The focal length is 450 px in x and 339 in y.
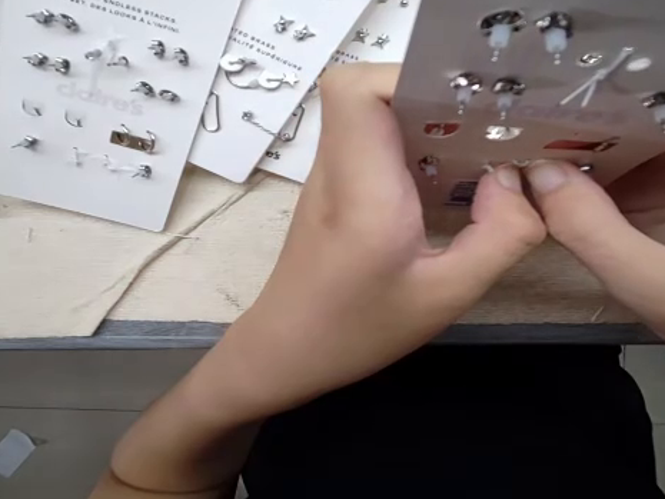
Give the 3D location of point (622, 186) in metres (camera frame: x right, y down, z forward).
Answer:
(0.095, -0.027, 0.143)

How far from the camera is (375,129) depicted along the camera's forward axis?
93 millimetres

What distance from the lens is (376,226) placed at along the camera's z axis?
104 millimetres

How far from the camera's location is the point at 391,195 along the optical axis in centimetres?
10.1

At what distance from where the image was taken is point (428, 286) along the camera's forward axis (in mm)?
122

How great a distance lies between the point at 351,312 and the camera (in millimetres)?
121

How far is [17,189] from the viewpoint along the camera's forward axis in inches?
7.24

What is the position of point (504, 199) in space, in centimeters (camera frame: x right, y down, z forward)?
(4.6, -1.8, 11.8)

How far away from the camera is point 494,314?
0.202 m

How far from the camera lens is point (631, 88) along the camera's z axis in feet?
0.261

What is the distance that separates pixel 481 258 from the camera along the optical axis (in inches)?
4.65

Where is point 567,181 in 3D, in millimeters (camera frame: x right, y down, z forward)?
(63, -24, 116)
